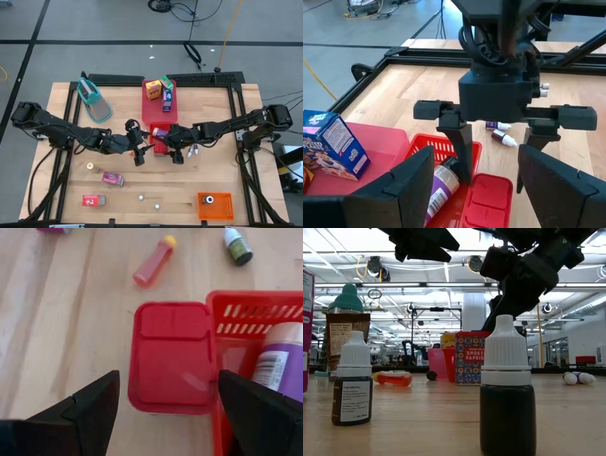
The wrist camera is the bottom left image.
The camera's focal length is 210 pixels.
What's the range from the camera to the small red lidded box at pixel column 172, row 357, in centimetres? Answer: 11.4 cm
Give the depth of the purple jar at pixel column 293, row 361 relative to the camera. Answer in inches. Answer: 5.6 in
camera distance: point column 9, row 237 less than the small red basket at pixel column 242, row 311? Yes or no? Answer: no
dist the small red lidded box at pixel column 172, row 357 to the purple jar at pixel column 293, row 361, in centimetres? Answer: 9.2 cm
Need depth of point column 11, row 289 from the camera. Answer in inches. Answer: 9.2 in
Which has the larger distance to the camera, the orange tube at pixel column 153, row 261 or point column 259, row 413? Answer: the orange tube at pixel column 153, row 261
